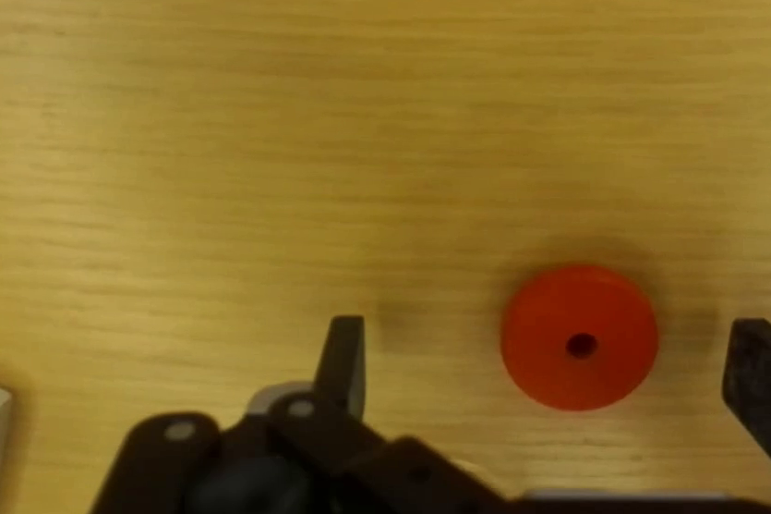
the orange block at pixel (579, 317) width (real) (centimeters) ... 3.7
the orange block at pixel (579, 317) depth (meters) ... 0.159
